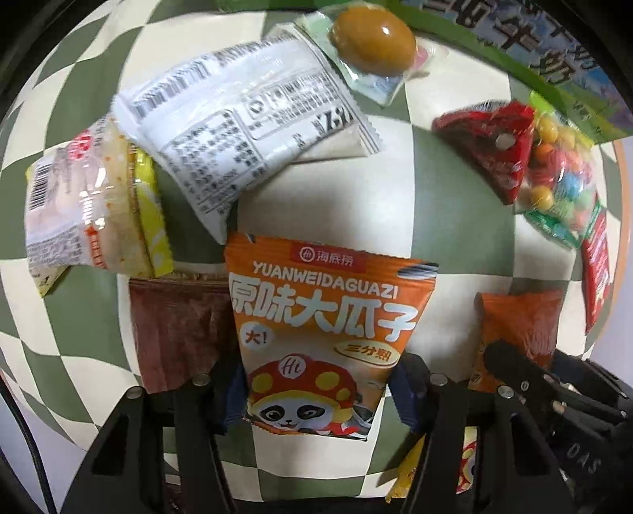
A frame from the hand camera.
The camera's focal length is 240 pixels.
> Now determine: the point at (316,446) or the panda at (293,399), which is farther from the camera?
the point at (316,446)
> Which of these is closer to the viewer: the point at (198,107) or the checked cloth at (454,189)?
the point at (198,107)
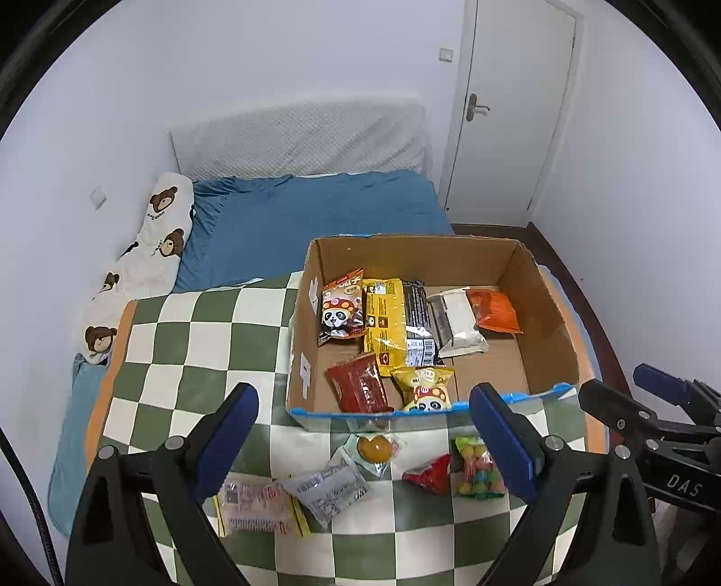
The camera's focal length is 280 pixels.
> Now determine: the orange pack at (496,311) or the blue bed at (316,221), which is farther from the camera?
the blue bed
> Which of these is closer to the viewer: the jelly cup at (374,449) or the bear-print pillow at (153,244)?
the jelly cup
